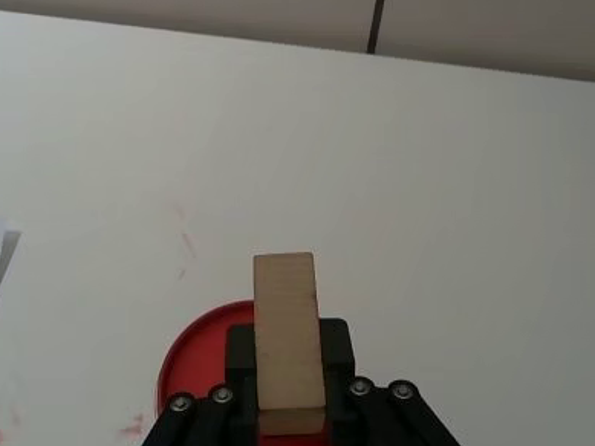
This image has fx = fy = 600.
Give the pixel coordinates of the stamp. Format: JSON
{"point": [288, 345]}
